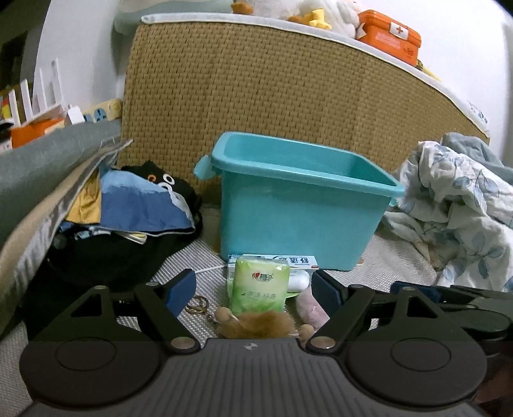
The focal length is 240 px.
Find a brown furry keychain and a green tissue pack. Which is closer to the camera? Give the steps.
Brown furry keychain: at (256, 322), depth ≈ 19.7 cm
Green tissue pack: at (259, 285), depth ≈ 22.6 cm
Compare the depths: 19.7 < 22.6
Closer to the camera: brown furry keychain
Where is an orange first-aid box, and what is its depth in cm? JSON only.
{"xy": [389, 32], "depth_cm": 42.5}
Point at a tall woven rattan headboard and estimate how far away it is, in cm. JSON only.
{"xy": [288, 106], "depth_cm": 47.4}
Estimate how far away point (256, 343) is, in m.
0.060
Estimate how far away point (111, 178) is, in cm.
33.2
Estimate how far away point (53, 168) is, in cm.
24.2
